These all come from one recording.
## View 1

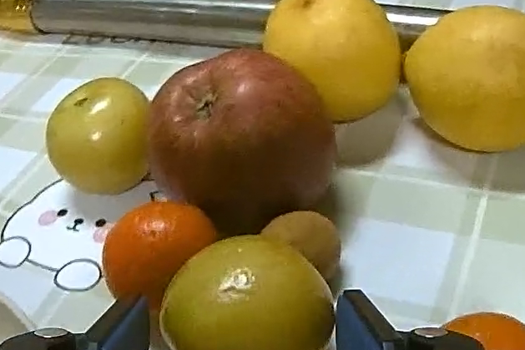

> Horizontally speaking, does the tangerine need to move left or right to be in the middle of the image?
right
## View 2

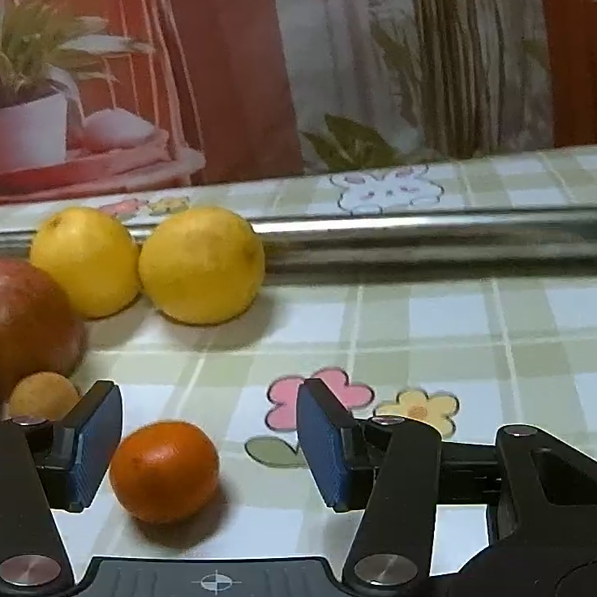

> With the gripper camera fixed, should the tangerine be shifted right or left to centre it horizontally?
right
